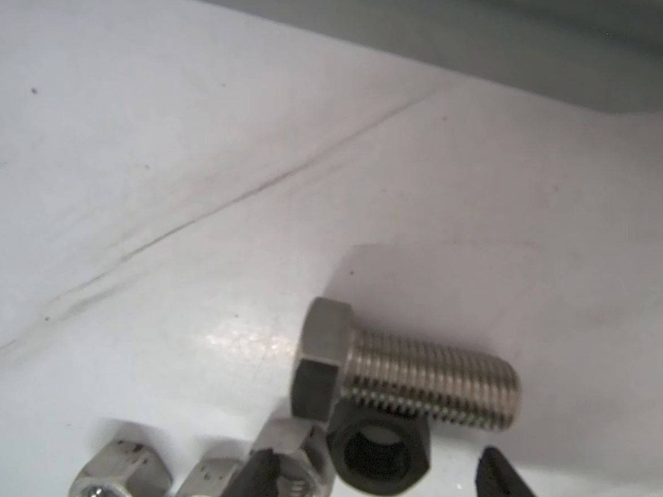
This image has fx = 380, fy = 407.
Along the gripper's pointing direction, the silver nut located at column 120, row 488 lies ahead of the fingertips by 0.6 centimetres.
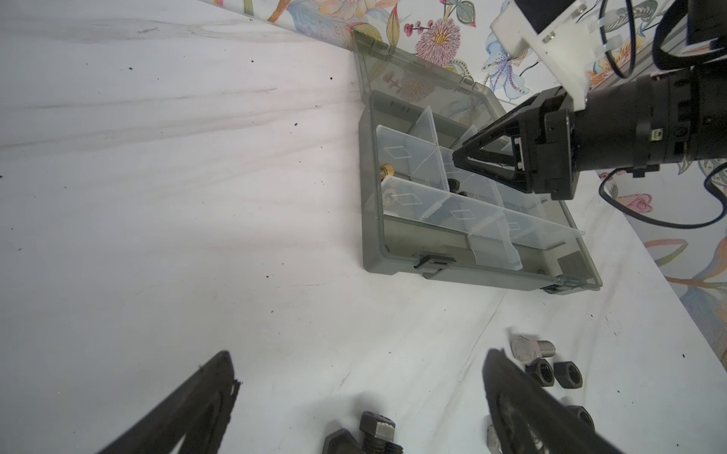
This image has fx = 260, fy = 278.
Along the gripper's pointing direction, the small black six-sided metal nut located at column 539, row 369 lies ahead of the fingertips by 9.7 centimetres.
